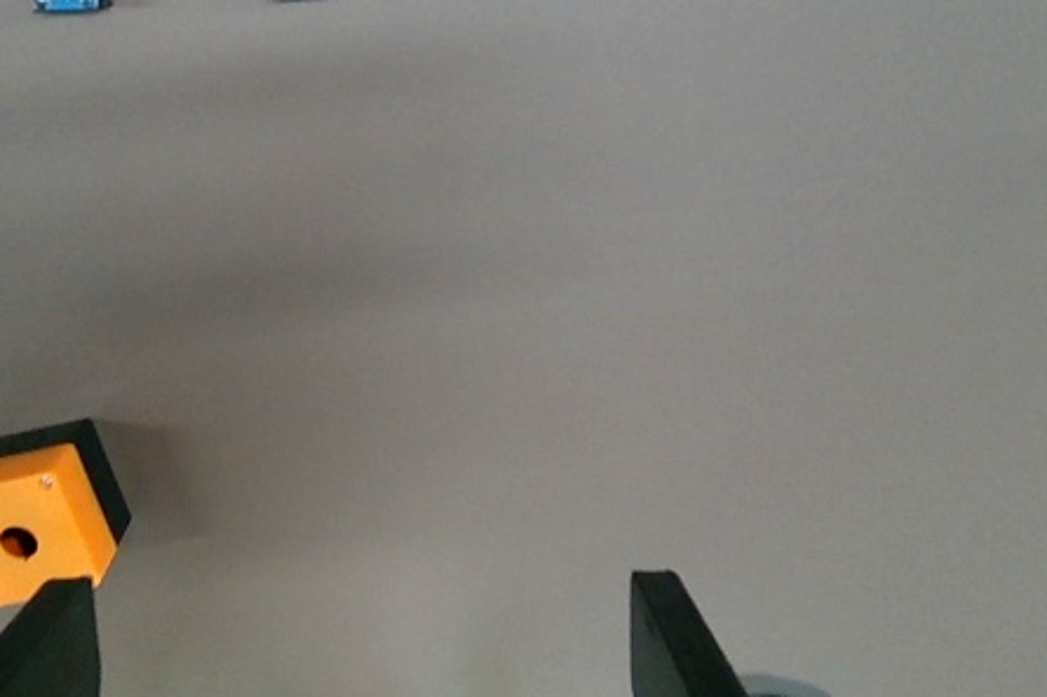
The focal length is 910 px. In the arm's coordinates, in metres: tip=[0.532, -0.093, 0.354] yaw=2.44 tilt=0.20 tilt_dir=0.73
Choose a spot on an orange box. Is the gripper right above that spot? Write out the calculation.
Orange box: at (31, 508)
Spot straight below the gripper: (413, 168)
Gap right in the image ≈ -0.215 m
Gap up in the image ≈ -0.176 m
Image right, in the arm's axes = (cos(yaw), sin(yaw)) = (cos(2.44), sin(2.44)) = (-0.764, 0.645)
Image up, in the arm's axes = (-sin(yaw), cos(yaw)) = (-0.645, -0.764)
Move = gap right × image right + gap up × image up = -0.215 × (-0.764, 0.645) + (-0.176) × (-0.645, -0.764) = (0.278, -0.004) m
Target = tip + move = (0.532, -0.093) + (0.278, -0.004) = (0.810, -0.097) m
Distance to move = √(0.278² + (-0.004)²) = 0.278 m
Lined up (within 0.02 m)? 0.278 ≥ 0.02, so no
